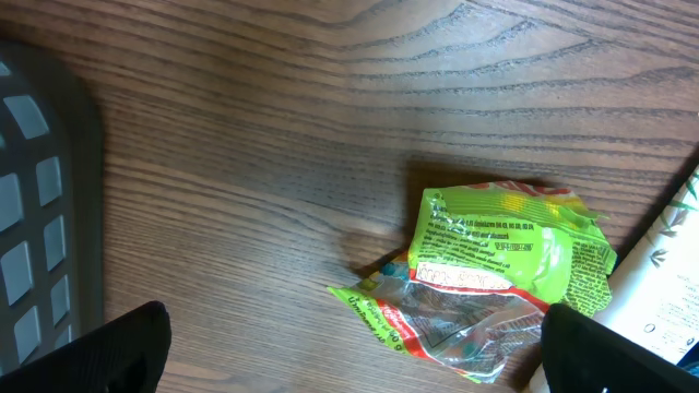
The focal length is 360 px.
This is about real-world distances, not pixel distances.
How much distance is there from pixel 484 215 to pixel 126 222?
8.70 inches

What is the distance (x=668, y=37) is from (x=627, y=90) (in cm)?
2.7

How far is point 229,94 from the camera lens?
194 mm

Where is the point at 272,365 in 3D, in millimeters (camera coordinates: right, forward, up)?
(-62, 276, -131)

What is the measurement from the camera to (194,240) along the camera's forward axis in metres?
0.234

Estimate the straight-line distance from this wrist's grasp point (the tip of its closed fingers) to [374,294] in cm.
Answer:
11.0

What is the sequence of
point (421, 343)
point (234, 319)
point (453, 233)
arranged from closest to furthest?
point (453, 233) < point (421, 343) < point (234, 319)

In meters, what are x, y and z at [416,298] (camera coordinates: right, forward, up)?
(0.037, 0.201, -0.057)

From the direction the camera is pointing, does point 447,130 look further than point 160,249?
No

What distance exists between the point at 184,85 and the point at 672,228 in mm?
283

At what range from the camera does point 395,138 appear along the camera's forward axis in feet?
0.647

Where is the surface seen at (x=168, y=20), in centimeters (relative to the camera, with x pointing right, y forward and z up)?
(-9.4, 18.1, 9.1)

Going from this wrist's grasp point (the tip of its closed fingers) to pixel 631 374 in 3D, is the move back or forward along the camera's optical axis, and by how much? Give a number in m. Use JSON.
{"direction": "back", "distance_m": 0.032}

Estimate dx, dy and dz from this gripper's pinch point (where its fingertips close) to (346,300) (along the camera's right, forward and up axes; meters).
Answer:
(-0.002, 0.108, -0.025)

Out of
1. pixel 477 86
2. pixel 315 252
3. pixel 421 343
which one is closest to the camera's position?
pixel 477 86

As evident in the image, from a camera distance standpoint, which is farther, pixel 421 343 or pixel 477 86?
pixel 421 343

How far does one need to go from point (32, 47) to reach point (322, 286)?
0.216 m

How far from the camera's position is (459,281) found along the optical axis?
18.3cm

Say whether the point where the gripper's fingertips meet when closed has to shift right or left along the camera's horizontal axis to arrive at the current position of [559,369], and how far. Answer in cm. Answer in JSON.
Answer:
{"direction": "right", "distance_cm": 5.0}

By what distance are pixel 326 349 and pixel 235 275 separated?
0.089 meters

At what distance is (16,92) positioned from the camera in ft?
0.500

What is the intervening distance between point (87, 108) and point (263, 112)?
0.098 meters

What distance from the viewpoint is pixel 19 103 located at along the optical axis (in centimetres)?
15.1

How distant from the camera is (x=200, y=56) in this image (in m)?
0.187

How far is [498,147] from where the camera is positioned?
7.70 inches

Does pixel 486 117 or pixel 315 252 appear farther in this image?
pixel 315 252

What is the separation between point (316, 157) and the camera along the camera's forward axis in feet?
0.673
